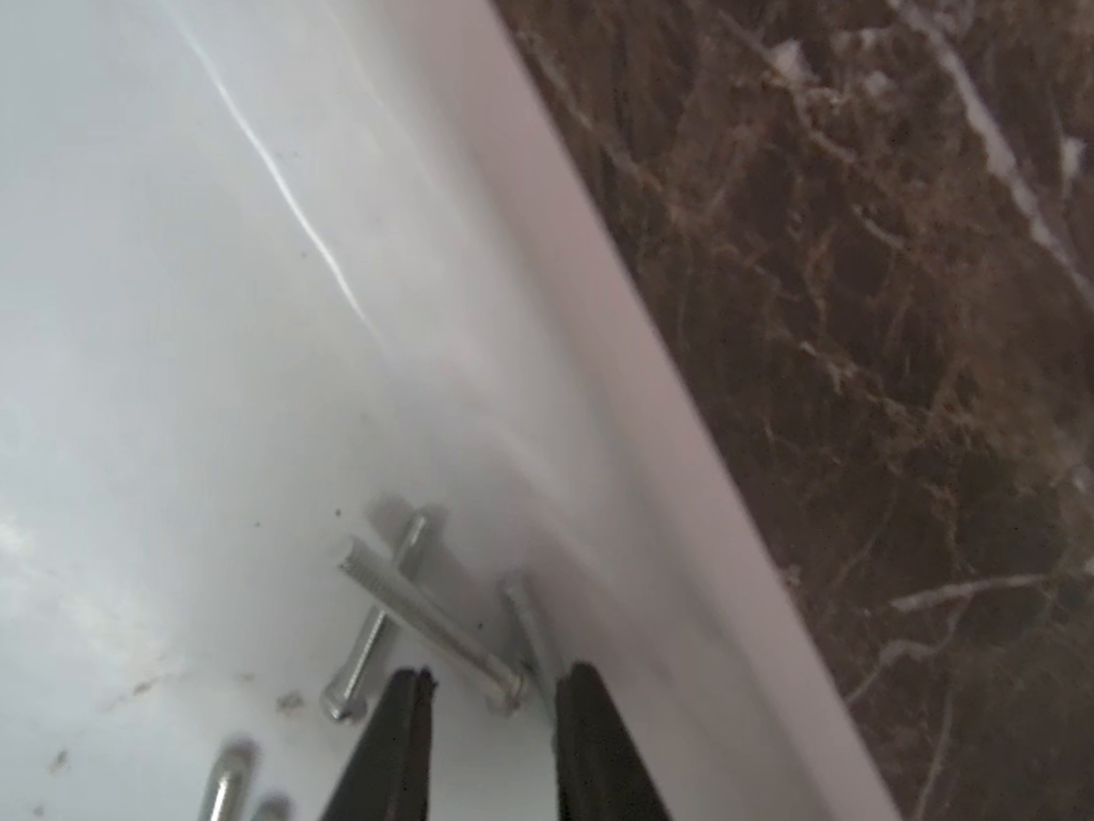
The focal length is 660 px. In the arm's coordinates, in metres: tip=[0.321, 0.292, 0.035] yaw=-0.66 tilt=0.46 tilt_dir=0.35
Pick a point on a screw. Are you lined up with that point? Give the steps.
Screw: pixel (405, 603)
Going straight down, the gripper lands at: (460, 639)
Error right in the image ≈ -0.010 m
Error up in the image ≈ 0.006 m
Image right, in the arm's axes = (cos(yaw), sin(yaw)) = (cos(-0.66), sin(-0.66)) = (0.790, -0.613)
Image up, in the arm's axes = (-sin(yaw), cos(yaw)) = (0.613, 0.790)
Move = error right * image right + error up * image up = -0.010 * (0.790, -0.613) + 0.006 * (0.613, 0.790) = (-0.004, 0.011) m
Target = tip + move = (0.321, 0.292) + (-0.004, 0.011) = (0.317, 0.303) m
Distance to move = sqrt((-0.004)^2 + 0.011^2) = 0.012 m
Lined up (within 0.02 m)? 0.012 < 0.02, so yes
